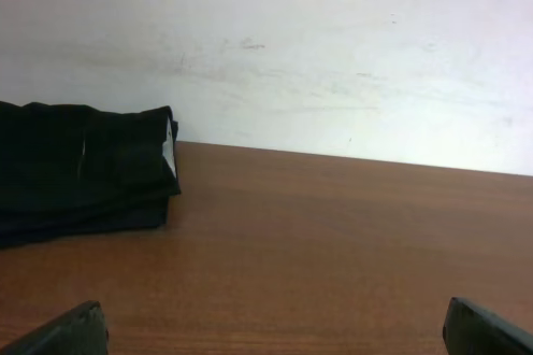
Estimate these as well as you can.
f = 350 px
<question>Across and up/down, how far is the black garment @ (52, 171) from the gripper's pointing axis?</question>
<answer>27.2 centimeters left; 8.6 centimeters down</answer>
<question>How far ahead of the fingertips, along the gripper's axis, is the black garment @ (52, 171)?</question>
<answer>31.3 centimeters</answer>
